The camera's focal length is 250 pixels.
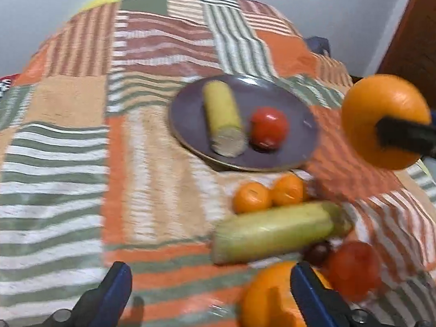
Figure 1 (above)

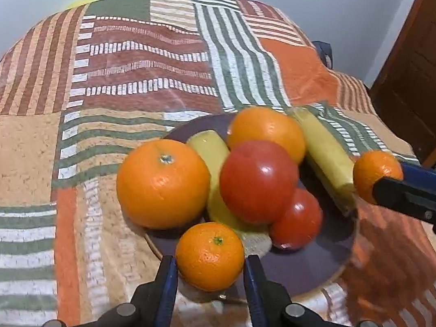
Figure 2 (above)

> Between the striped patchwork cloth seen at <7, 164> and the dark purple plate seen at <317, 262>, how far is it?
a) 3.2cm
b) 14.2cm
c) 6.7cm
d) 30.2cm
d)
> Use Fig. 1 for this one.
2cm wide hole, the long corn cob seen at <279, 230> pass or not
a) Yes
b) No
b)
